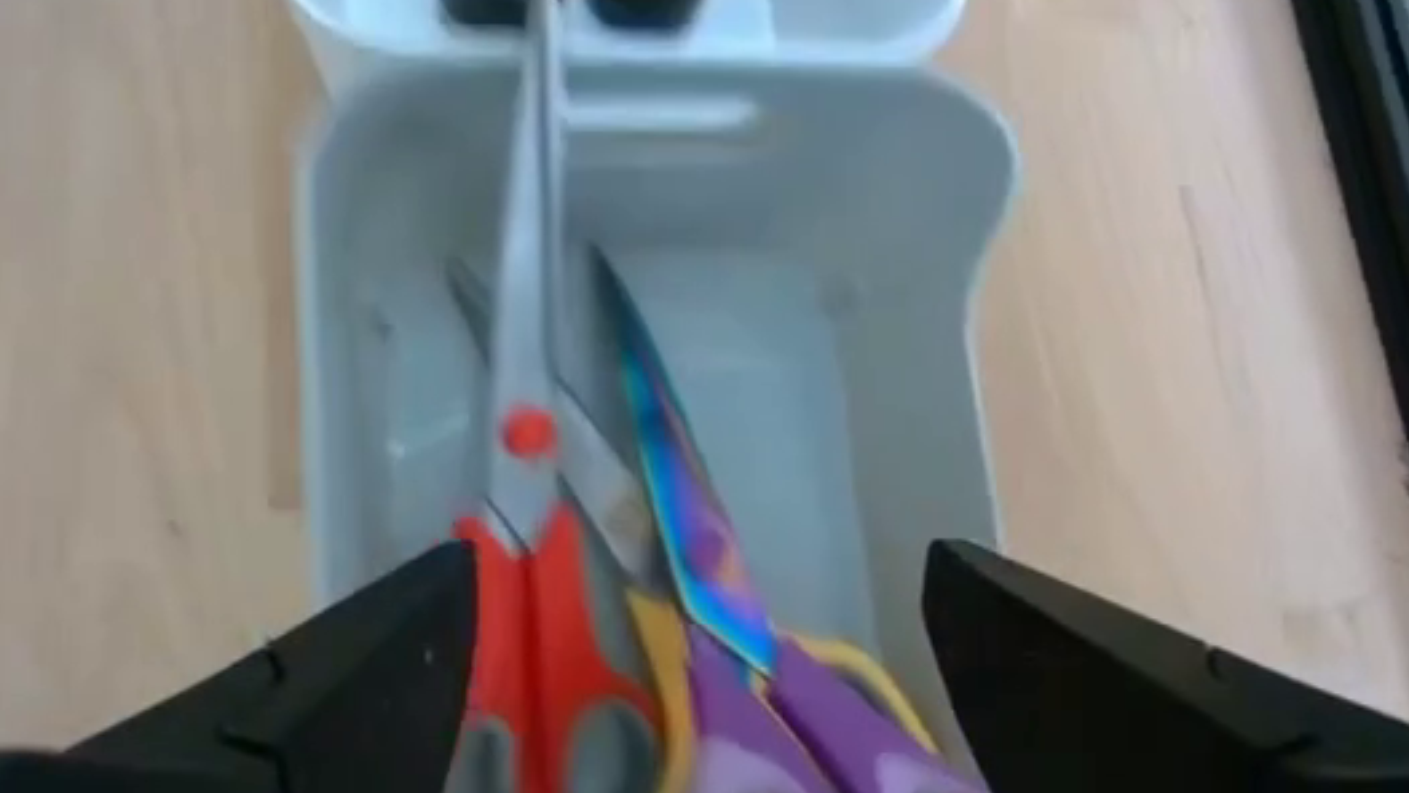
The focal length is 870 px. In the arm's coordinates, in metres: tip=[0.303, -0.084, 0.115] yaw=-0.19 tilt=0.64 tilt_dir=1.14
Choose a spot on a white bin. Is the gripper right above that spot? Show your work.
White bin: at (791, 194)
Where the gripper would land: (605, 601)
Gap right in the picture ≈ 0.042 m
Gap up in the picture ≈ 0.093 m
Picture right, in the arm's axes = (cos(yaw), sin(yaw)) = (cos(-0.19), sin(-0.19)) = (0.982, -0.189)
Picture up, in the arm's axes = (-sin(yaw), cos(yaw)) = (0.189, 0.982)
Move = gap right · picture right + gap up · picture up = 0.042 · (0.982, -0.189) + 0.093 · (0.189, 0.982) = (0.059, 0.083) m
New position = tip + move = (0.303, -0.084) + (0.059, 0.083) = (0.362, -0.001) m
Length of the move = √(0.059² + 0.083²) = 0.102 m
Lined up (within 0.02 m)? 0.102 ≥ 0.02, so no
